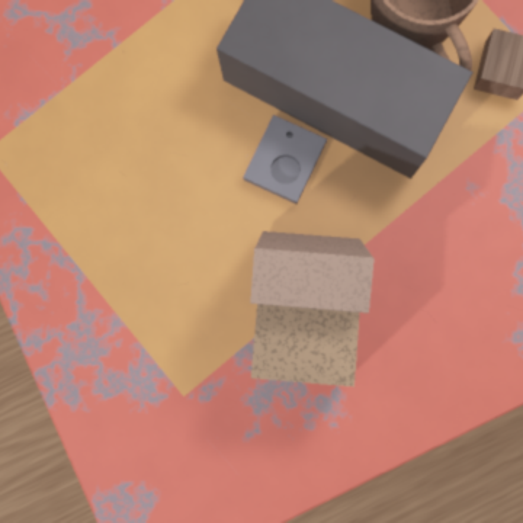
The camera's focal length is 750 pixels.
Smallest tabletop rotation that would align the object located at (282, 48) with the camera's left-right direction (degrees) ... 29 deg
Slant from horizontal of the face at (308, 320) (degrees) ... 0 deg
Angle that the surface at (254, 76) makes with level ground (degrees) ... 89 deg
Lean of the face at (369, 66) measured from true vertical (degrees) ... 90 deg
